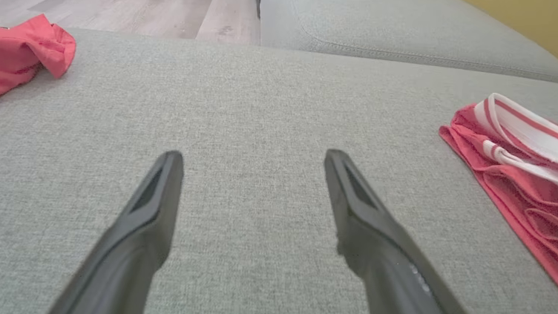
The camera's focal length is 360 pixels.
**Question:** I'd like to know which is nearer the camera: the surface at (378,265) or the surface at (196,162).
**Answer:** the surface at (378,265)

**Question:** I'd like to know which is nearer the camera: the surface at (237,298) or the surface at (528,221).
**Answer:** the surface at (237,298)

**Question:** I'd like to know which is nearer the camera: the surface at (159,57) or the surface at (1,296).
**Answer:** the surface at (1,296)

**Question:** Estimate how far the surface at (306,174) lies from the surface at (1,296) in the physical scene.
**Answer:** 17.0 cm

**Question:** What's the camera depth reading for the surface at (306,174)?
**Answer:** 23.6 cm

**Question:** What's the distance between the surface at (196,162) and the surface at (378,265)?
**Answer:** 16.9 cm

